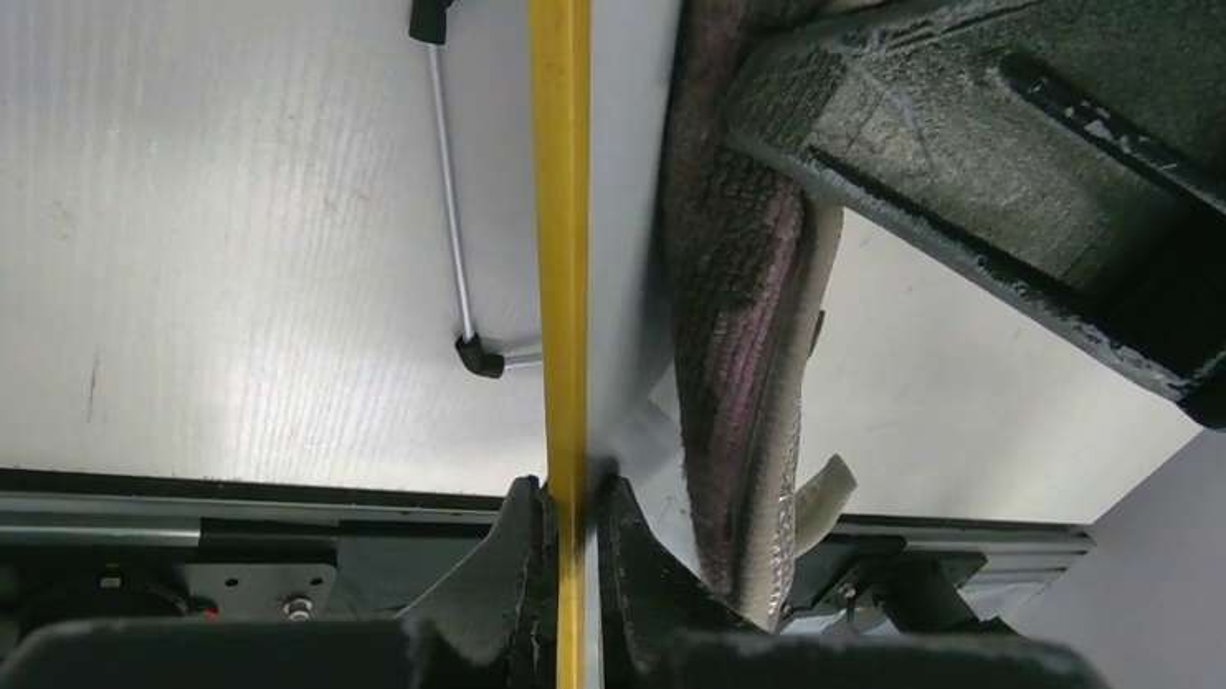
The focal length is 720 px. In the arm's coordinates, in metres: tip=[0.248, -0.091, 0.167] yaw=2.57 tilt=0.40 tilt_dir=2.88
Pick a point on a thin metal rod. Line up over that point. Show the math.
Thin metal rod: at (433, 50)
Going straight down, the gripper lands at: (432, 186)
Offset right in the picture ≈ 0.007 m
Offset up in the picture ≈ 0.045 m
Picture right, in the arm's axes = (cos(yaw), sin(yaw)) = (cos(2.57), sin(2.57)) = (-0.841, 0.541)
Picture up, in the arm's axes = (-sin(yaw), cos(yaw)) = (-0.541, -0.841)
Move = offset right × picture right + offset up × picture up = 0.007 × (-0.841, 0.541) + 0.045 × (-0.541, -0.841) = (-0.030, -0.034) m
Goal = tip + move = (0.248, -0.091) + (-0.030, -0.034) = (0.218, -0.125) m
Distance to move = √((-0.030)² + (-0.034)²) = 0.045 m
Lined up to begin with (within 0.02 m)? 0.045 ≥ 0.02, so no
